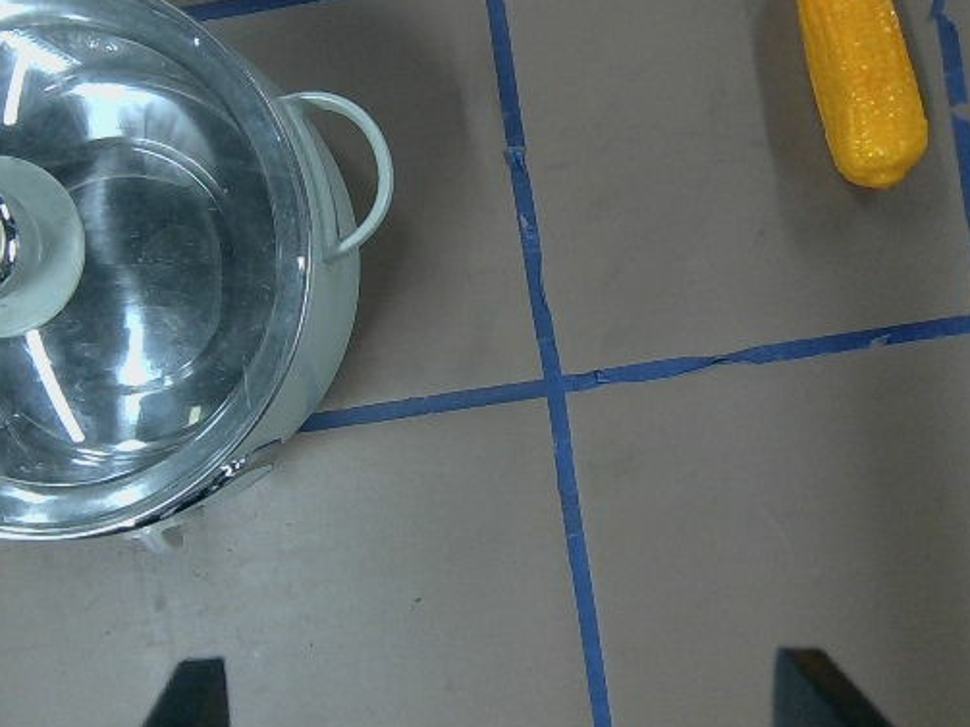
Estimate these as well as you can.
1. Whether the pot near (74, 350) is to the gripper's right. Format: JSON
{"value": false}
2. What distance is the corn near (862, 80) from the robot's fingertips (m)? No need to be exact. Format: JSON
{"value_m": 0.40}
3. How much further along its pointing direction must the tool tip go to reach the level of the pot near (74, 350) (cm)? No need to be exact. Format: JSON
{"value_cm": 32}
